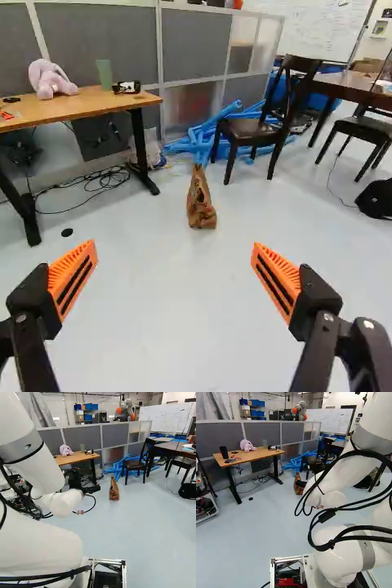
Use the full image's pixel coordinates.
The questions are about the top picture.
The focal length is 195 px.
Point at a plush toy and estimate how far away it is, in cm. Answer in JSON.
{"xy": [47, 81], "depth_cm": 113.8}
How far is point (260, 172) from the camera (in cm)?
187.4
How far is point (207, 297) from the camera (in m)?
0.981
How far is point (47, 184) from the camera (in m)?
1.645
